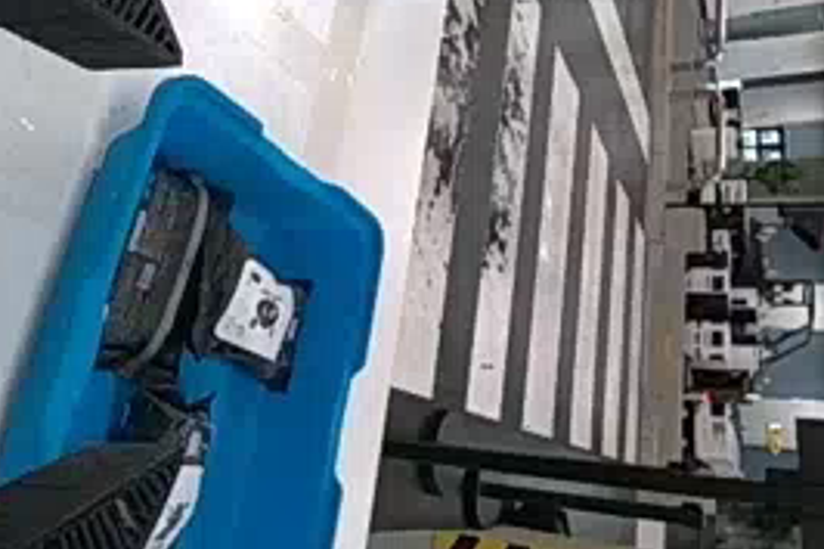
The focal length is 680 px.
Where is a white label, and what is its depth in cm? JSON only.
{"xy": [252, 324], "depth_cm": 44.7}
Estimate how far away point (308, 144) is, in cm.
58.8
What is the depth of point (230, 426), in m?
0.497
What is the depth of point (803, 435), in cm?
150.6
